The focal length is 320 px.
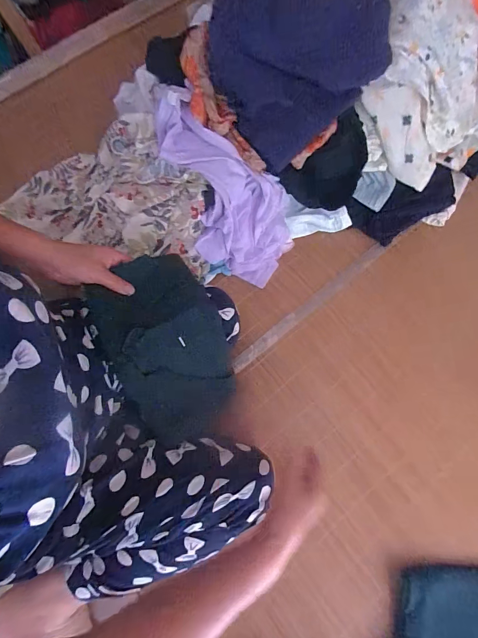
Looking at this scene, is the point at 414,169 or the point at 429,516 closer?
the point at 429,516

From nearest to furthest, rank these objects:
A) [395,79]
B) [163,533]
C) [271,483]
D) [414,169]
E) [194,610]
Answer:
[194,610] < [163,533] < [271,483] < [395,79] < [414,169]

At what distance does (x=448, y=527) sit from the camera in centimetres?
49.9

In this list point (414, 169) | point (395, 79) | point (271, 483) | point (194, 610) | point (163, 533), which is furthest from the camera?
point (414, 169)

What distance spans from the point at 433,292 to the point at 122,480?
0.654 m

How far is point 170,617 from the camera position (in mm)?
307

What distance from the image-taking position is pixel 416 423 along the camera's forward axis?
1.845 feet

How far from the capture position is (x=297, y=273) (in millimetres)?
669

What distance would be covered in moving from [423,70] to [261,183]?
0.319m

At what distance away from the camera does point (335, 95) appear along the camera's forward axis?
0.545 metres

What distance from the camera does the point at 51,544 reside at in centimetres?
37.4

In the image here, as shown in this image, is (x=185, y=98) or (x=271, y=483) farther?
(x=185, y=98)

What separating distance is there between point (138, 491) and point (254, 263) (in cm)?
44.1

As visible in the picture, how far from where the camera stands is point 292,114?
557 millimetres

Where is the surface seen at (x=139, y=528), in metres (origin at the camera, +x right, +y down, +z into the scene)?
(-0.122, 0.269, 0.410)

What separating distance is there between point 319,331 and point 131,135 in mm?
509

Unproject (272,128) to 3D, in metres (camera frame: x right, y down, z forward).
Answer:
(0.066, -0.331, 0.573)

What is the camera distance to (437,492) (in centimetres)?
52.2

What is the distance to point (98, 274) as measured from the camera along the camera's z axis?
486 mm

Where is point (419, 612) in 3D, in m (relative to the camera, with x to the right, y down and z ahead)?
(0.291, 0.467, 0.462)

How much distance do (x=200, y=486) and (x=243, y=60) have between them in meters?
0.652

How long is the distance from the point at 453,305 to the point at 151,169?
64.7 centimetres

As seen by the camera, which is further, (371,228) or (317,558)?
(371,228)
